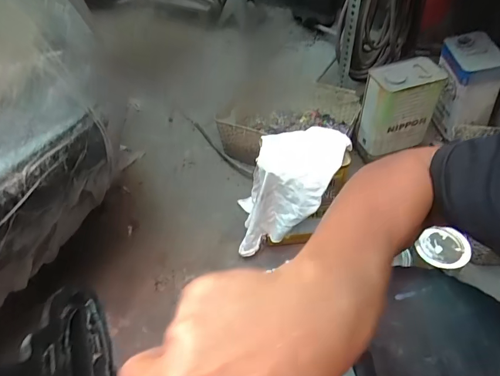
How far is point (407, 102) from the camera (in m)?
0.835
